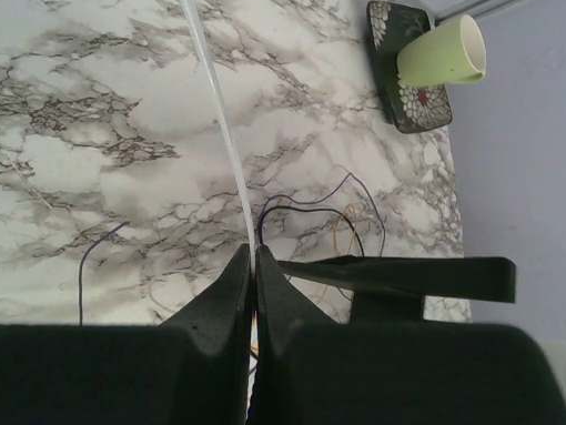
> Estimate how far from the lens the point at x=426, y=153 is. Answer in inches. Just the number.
28.0
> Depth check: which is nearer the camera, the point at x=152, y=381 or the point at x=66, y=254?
point at x=152, y=381
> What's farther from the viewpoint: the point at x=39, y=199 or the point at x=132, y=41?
point at x=132, y=41
